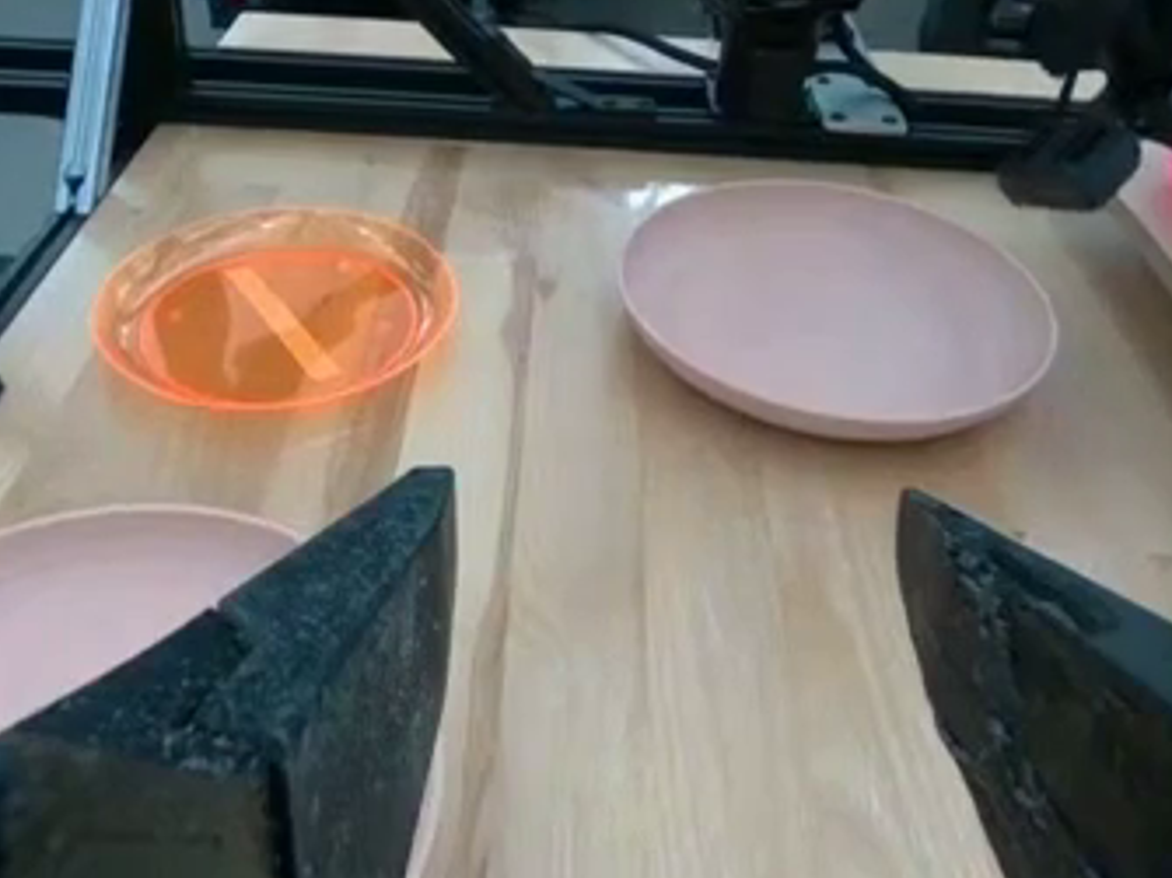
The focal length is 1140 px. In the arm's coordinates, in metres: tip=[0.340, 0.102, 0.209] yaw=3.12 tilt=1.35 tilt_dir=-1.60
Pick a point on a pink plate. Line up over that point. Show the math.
Pink plate: pixel (837, 309)
Where the gripper would land: below the image
Error right in the image ≈ 0.126 m
Error up in the image ≈ 0.365 m
Image right, in the arm's axes = (cos(yaw), sin(yaw)) = (cos(3.12), sin(3.12)) = (-1.000, 0.022)
Image up, in the arm's axes = (-sin(yaw), cos(yaw)) = (-0.022, -1.000)
Move = error right × image right + error up × image up = 0.126 × (-1.000, 0.022) + 0.365 × (-0.022, -1.000) = (-0.134, -0.362) m
Target = tip + move = (0.340, 0.102) + (-0.134, -0.362) = (0.206, -0.260) m
Length of the move = √((-0.134)² + (-0.362)²) = 0.386 m
Already lined up (within 0.02 m)? 0.386 ≥ 0.02, so no
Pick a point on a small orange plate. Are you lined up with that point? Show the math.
Small orange plate: pixel (285, 306)
Where the gripper would land: below the image
Error right in the image ≈ -0.127 m
Error up in the image ≈ 0.348 m
Image right, in the arm's axes = (cos(yaw), sin(yaw)) = (cos(3.12), sin(3.12)) = (-1.000, 0.022)
Image up, in the arm's axes = (-sin(yaw), cos(yaw)) = (-0.022, -1.000)
Move = error right × image right + error up × image up = -0.127 × (-1.000, 0.022) + 0.348 × (-0.022, -1.000) = (0.119, -0.351) m
Target = tip + move = (0.340, 0.102) + (0.119, -0.351) = (0.459, -0.249) m
Length of the move = √(0.119² + (-0.351)²) = 0.371 m
Lined up (within 0.02 m)? 0.371 ≥ 0.02, so no
